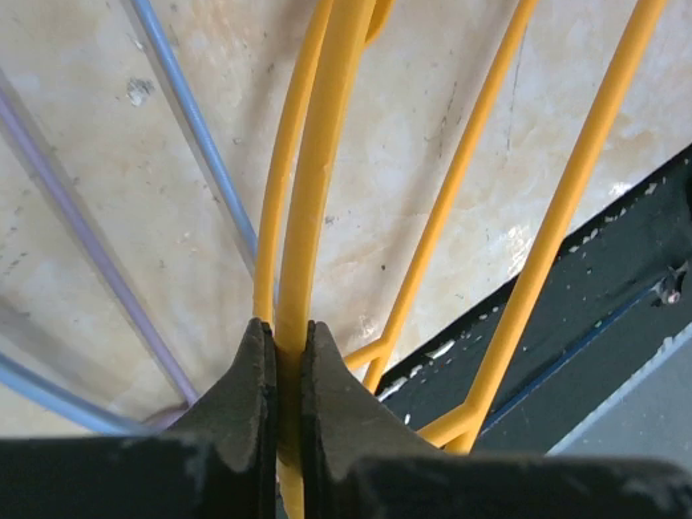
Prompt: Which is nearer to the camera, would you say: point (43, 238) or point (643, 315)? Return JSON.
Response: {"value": "point (43, 238)"}

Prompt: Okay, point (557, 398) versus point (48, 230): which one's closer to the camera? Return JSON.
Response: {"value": "point (48, 230)"}

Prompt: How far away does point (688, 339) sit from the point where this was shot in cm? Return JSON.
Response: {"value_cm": 40.5}

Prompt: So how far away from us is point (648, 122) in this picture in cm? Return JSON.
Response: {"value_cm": 32.6}

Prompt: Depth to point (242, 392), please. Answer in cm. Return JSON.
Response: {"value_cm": 9.4}

